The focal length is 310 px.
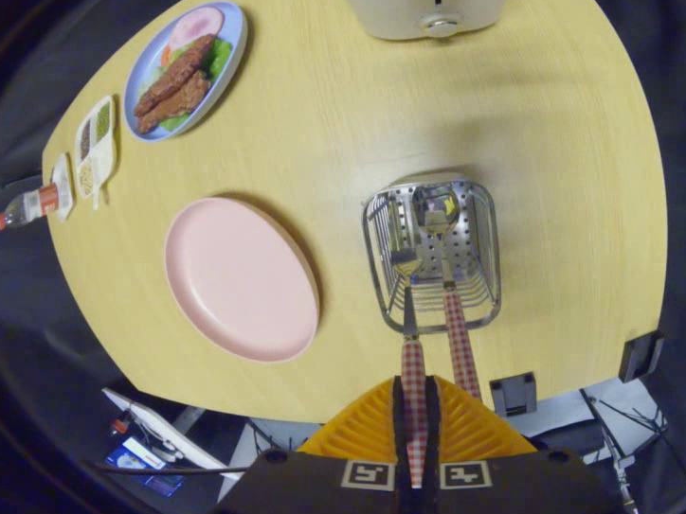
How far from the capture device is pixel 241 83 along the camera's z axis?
0.256m

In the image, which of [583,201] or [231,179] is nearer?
[583,201]

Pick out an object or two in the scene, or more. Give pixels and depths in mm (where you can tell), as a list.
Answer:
- blue plate [183, 72]
- wire cutlery holder [434, 253]
- light wood-grain table [551, 184]: 207 mm
- fork [411, 345]

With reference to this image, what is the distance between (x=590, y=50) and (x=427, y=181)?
0.771ft

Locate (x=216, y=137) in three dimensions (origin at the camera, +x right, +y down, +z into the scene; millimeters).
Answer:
(-146, -140, 285)

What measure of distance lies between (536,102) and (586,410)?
1312 millimetres

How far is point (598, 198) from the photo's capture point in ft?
0.640

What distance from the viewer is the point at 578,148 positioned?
0.618 feet

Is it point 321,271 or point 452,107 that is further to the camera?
point 321,271

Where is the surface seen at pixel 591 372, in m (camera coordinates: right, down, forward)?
(0.285, 0.171, 0.251)

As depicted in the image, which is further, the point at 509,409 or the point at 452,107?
the point at 509,409

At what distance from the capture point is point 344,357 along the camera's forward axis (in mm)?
334

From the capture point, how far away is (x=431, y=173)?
0.237 meters

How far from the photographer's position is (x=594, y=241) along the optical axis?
0.208 metres

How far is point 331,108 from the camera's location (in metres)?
0.245

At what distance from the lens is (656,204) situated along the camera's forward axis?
17.2 centimetres

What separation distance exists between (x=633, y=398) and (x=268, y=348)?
4.743 feet

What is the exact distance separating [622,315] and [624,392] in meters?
1.108
